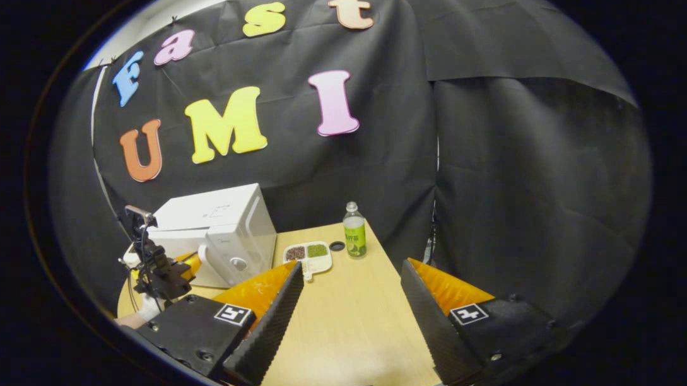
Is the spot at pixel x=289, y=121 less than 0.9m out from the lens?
Yes
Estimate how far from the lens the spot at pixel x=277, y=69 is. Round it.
0.64m
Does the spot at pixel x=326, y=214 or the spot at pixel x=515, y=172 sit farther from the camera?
The spot at pixel x=326, y=214
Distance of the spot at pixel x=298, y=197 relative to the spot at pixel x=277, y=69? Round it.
0.64m
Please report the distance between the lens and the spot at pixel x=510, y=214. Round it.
0.54m
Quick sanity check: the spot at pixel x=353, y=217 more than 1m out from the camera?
No
